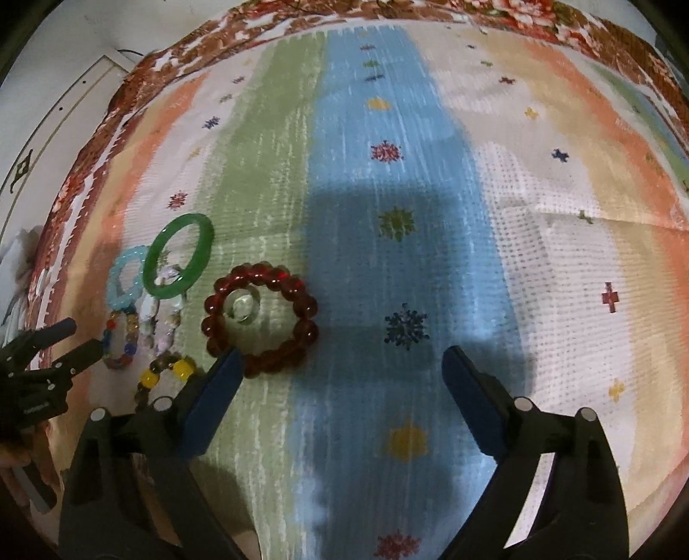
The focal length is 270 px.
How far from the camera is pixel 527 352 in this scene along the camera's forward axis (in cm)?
10.8

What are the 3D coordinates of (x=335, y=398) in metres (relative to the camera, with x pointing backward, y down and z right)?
(-0.124, 0.060, -0.005)

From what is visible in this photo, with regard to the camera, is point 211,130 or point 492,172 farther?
point 211,130

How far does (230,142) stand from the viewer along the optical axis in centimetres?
21.7

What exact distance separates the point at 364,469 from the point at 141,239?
26.3cm

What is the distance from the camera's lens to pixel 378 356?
0.128m

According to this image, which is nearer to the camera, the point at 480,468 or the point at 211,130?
the point at 480,468

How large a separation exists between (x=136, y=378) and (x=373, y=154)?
247 mm

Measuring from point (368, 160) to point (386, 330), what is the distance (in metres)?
0.115

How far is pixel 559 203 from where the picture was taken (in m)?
0.130

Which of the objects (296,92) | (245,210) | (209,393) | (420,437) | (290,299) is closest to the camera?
(209,393)

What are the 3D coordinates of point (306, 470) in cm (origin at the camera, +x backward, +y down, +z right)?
(-11.1, 10.0, -2.0)

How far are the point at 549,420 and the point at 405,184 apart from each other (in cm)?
14.8

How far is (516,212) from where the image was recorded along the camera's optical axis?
5.30 inches

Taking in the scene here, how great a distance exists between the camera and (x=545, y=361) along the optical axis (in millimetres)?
104

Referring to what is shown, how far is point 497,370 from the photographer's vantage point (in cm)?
11.0

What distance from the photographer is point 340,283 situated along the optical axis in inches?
5.69

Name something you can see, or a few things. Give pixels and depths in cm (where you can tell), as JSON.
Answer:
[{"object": "clear ring", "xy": [241, 304]}, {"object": "striped cloth", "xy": [431, 215], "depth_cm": 14.6}, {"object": "dark red bead bracelet", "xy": [261, 319]}]
